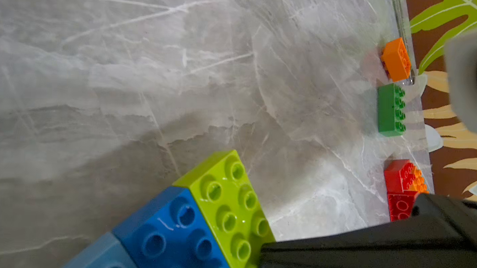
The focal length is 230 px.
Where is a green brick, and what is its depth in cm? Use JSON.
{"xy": [391, 93], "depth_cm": 31.7}
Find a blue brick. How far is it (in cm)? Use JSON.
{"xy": [165, 236], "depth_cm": 9.1}
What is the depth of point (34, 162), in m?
0.098
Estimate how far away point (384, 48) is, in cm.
34.3
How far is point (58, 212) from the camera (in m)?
0.102
